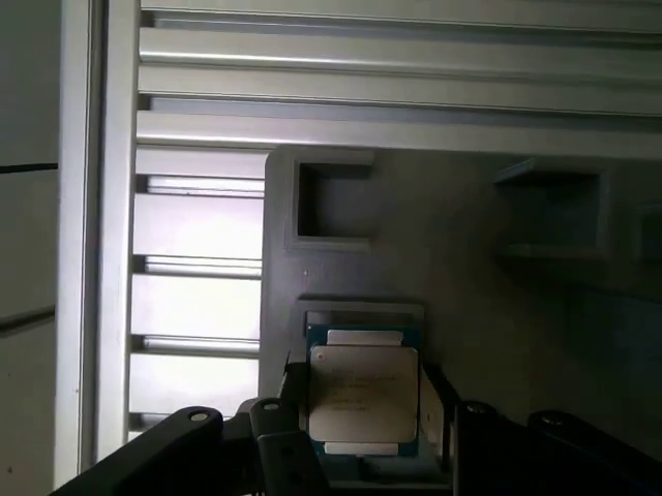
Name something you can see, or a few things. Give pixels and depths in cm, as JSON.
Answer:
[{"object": "grey fixture", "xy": [465, 259], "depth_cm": 19.4}, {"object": "cpu", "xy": [364, 397], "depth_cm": 15.9}]

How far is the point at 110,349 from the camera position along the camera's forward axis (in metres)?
0.202

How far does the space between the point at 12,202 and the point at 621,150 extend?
4.206 feet

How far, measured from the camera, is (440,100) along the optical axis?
198mm

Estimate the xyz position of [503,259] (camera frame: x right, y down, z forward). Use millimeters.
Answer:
(82, 3, 194)

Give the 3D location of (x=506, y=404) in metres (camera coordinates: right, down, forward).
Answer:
(0.085, 0.074, 0.197)

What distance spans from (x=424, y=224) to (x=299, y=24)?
0.115m

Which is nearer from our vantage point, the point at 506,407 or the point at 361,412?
the point at 361,412

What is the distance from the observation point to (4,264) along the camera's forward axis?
3.427ft

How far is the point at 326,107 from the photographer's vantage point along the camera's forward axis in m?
0.198

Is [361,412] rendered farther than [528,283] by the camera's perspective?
No

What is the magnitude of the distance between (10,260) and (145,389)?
3.673ft

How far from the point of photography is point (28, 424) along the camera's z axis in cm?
106.4

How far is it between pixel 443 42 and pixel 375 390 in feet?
0.539

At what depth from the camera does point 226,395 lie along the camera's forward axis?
20.3cm

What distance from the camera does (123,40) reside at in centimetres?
19.6

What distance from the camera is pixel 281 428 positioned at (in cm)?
10.2
